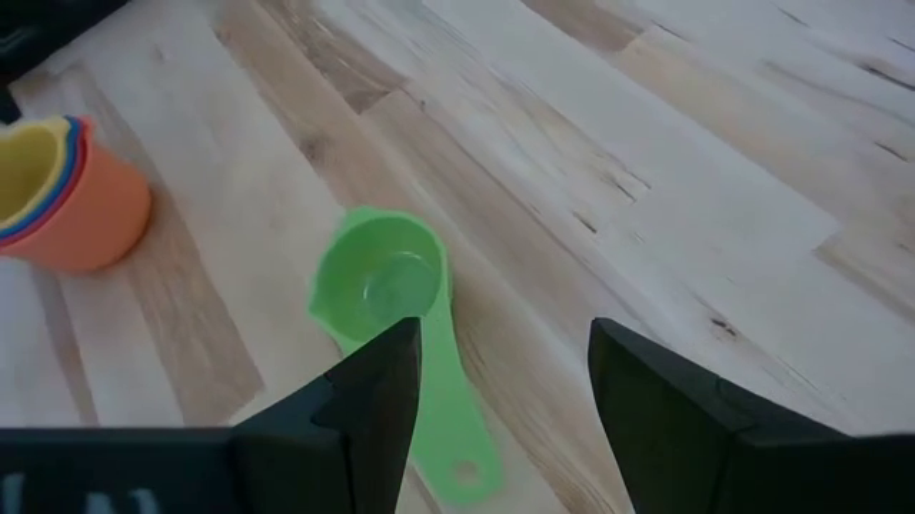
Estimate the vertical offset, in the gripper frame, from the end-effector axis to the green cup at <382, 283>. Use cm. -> Down: 4.1 centimetres.
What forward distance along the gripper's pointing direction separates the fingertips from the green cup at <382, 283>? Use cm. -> About 12.8 centimetres.
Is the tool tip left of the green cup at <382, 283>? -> No.
